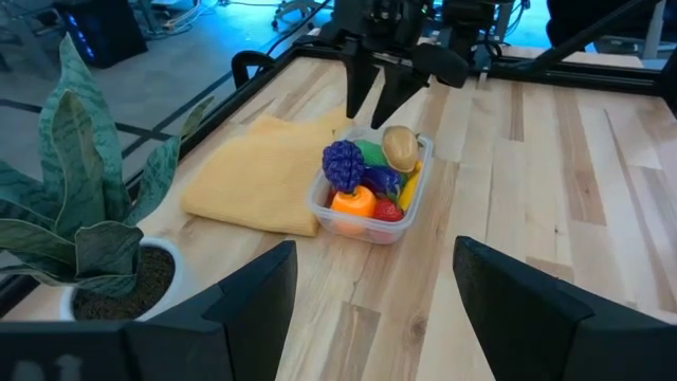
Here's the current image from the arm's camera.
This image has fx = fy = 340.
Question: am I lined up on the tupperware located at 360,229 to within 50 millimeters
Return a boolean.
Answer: false

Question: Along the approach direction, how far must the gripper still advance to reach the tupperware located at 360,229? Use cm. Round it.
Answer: 24 centimeters

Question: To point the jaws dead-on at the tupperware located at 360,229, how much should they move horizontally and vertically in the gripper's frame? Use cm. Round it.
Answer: right: 1 centimeter / down: 11 centimeters

